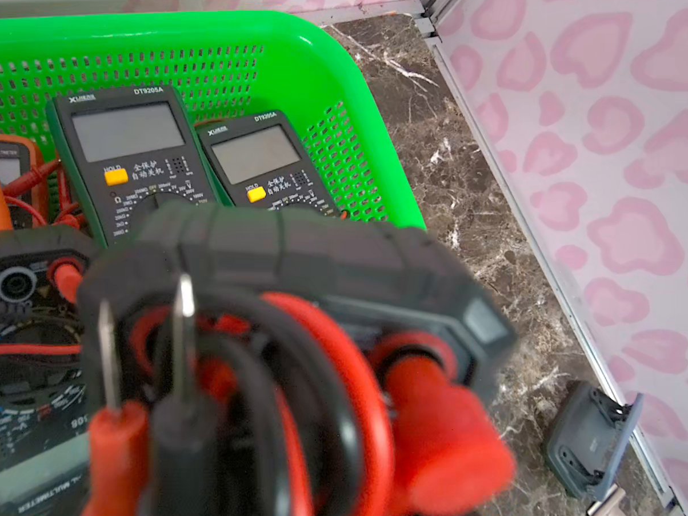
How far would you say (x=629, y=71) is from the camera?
485 mm

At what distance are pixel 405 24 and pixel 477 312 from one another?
524 millimetres

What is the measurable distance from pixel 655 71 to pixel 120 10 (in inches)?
20.95

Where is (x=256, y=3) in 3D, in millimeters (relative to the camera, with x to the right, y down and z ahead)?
(-93, -250, 388)

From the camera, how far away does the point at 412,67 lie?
495mm

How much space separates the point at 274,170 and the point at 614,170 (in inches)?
17.12

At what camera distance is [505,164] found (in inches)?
23.96

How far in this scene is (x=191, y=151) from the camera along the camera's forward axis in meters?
0.235

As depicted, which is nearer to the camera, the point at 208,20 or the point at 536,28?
the point at 208,20

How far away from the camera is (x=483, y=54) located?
577mm

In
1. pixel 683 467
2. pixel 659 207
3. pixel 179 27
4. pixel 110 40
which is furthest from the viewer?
pixel 683 467

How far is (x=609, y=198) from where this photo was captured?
54.0 centimetres

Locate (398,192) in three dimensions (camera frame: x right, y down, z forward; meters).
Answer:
(0.036, -0.045, 0.296)

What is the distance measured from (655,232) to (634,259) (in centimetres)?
3.7

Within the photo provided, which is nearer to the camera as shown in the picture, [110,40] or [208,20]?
[110,40]

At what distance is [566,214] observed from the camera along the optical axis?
1.896ft

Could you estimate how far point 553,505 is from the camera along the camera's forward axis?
42.9 cm
